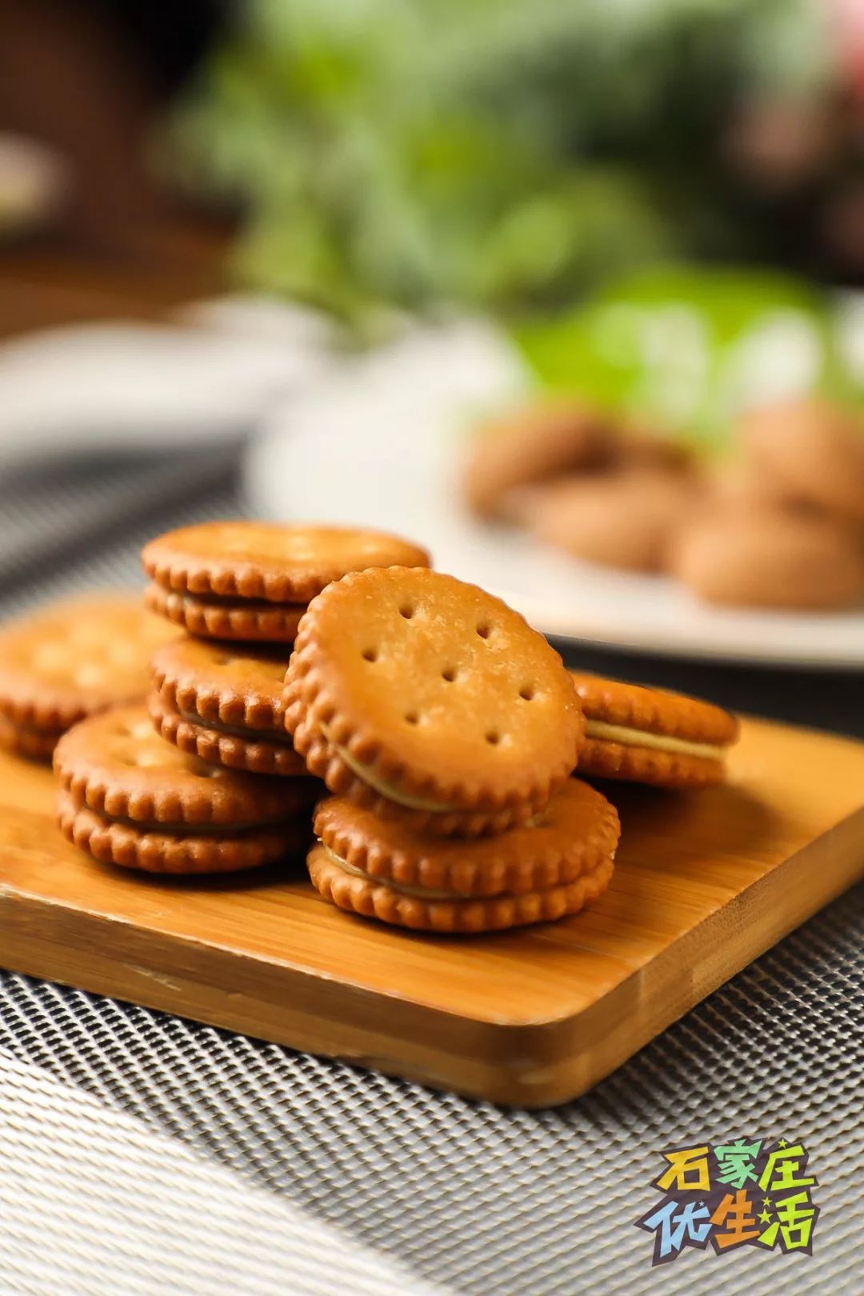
Physically, the golden brown biscuit at [450, 909] is about 4.2 centimetres in length.
The biscuit with perforated holes at [432, 702] sits 35.7 centimetres from the camera.
The span of the biscuit with perforated holes at [432, 702] from edge to edge is 4.5 centimetres.
The estimated depth of the golden brown biscuit at [450, 909] from the camera is 35.7 centimetres.
